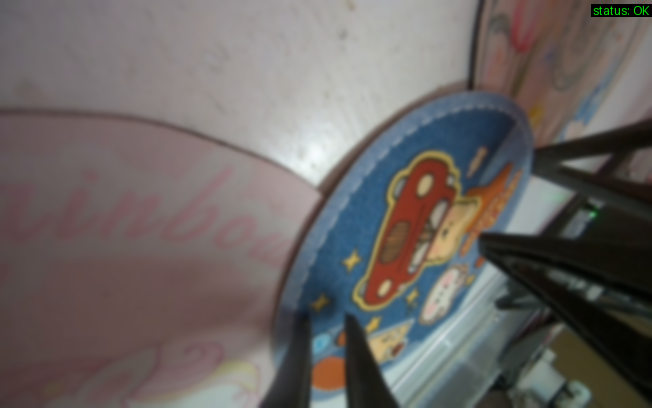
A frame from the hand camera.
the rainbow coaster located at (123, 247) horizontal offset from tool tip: left: 48 mm
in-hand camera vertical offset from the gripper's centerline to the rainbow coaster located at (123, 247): up: 55 mm
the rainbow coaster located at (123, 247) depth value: 54 mm
